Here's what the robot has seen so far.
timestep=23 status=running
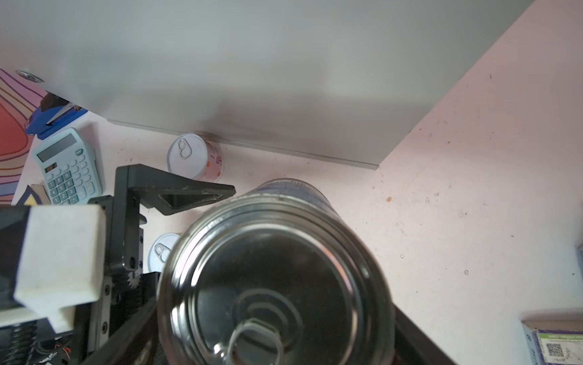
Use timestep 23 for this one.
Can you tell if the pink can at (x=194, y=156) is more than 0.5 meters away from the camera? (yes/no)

no

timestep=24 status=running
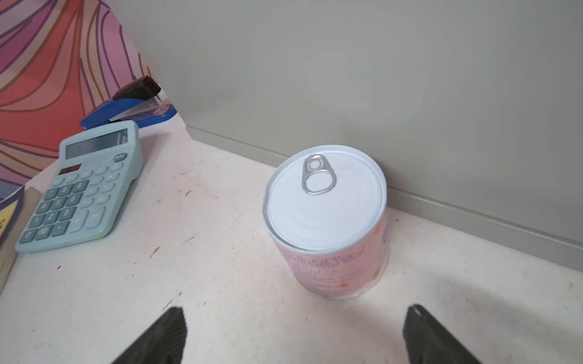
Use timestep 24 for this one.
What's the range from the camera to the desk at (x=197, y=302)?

0.204 meters.

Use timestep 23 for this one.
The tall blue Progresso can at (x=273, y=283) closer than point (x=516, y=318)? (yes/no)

yes

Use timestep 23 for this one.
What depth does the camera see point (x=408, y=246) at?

It's about 0.343 meters away.

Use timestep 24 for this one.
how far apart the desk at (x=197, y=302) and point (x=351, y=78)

Around 0.185 meters, point to point.

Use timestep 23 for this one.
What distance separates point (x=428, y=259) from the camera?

0.338 meters.

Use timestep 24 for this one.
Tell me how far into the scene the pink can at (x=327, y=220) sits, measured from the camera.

0.145 meters.

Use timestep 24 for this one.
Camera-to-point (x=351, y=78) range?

It's 0.147 meters away.

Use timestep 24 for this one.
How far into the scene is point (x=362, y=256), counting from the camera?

Roughly 0.145 meters from the viewpoint.

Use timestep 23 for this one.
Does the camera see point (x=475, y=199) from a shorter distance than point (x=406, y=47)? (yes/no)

no

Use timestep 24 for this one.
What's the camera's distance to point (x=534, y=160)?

The camera is 0.121 meters from point (x=534, y=160).

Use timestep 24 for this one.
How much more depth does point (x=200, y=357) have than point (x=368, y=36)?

Around 0.054 meters deeper.

